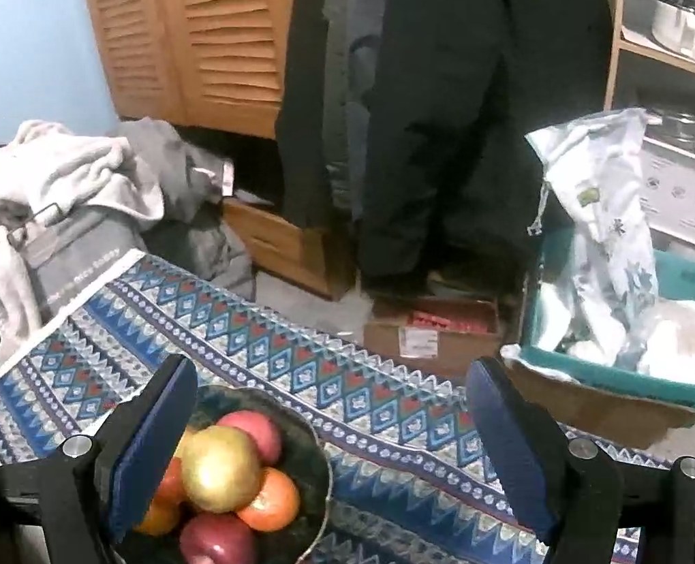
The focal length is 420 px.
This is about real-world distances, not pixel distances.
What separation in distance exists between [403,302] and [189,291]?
49.2 cm

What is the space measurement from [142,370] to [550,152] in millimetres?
596

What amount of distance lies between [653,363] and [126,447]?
625 mm

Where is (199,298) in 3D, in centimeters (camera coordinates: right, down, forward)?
(-21.1, 2.4, 57.4)

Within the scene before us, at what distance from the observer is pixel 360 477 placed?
393 mm

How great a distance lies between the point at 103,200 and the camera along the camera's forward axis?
1.915 feet

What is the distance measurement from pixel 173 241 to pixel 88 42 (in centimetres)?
68.3

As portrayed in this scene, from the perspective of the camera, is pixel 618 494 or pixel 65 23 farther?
pixel 65 23

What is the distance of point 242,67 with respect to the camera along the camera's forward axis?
73.0 centimetres

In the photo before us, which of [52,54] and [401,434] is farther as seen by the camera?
[52,54]

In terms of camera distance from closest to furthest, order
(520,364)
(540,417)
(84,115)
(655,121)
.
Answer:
(540,417) < (520,364) < (655,121) < (84,115)

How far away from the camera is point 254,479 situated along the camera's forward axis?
321 mm

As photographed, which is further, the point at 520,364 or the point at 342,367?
the point at 520,364

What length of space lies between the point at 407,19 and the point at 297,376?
18.28 inches

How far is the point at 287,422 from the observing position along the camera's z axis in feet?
1.338

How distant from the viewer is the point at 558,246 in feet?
2.013

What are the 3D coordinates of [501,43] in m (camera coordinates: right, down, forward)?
(0.204, -0.307, 0.458)

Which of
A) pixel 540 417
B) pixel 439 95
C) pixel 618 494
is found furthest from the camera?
pixel 439 95

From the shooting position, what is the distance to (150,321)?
0.556 meters

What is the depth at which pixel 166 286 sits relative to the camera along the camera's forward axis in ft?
1.908

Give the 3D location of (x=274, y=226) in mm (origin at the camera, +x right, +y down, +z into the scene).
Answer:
(-173, -132, 985)

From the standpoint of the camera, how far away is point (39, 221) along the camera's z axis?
20.16 inches

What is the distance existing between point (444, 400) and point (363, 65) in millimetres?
442
